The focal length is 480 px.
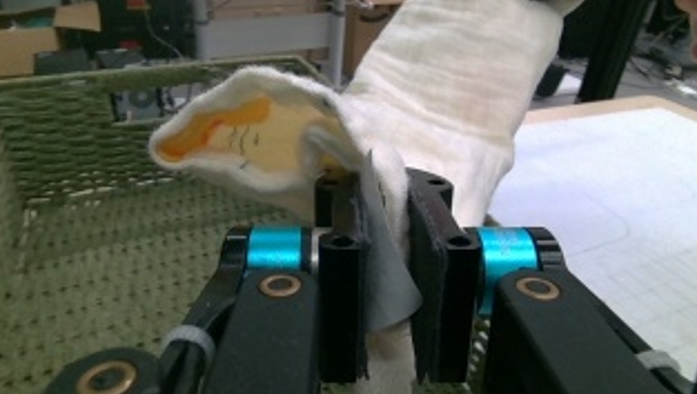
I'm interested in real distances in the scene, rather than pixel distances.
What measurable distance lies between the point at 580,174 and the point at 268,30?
1.64 metres

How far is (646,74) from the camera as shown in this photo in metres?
3.00

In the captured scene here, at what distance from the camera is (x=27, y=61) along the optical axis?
2100 millimetres

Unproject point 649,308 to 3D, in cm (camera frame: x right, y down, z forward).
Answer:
(23.3, 8.6, 38.3)

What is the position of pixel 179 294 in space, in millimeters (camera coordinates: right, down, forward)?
(-120, 69, 338)

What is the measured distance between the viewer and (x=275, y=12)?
6.551 feet

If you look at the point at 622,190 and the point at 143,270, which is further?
the point at 622,190

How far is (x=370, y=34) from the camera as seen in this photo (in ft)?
8.04

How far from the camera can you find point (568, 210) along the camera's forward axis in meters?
0.49

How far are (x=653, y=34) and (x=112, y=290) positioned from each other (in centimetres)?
389.4

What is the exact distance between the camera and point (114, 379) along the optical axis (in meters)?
0.05

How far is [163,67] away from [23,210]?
0.561 ft

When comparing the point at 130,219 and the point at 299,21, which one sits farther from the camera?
the point at 299,21

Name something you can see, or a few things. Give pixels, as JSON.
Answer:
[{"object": "cloth", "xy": [450, 87]}]

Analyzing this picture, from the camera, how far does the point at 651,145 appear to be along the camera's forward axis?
641 mm

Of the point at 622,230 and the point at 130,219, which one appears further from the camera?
the point at 622,230

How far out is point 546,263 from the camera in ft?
0.27
